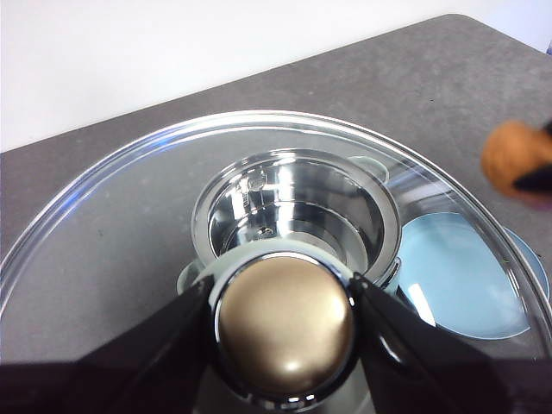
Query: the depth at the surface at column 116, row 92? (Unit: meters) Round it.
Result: 0.81 meters
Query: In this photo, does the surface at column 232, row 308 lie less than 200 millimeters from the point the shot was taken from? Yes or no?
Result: yes
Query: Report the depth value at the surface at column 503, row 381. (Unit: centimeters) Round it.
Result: 6 centimeters
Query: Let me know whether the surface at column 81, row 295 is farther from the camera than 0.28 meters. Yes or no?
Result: yes
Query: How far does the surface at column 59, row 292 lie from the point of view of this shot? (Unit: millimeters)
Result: 552 millimeters
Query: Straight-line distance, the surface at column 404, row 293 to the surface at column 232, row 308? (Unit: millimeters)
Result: 454 millimeters
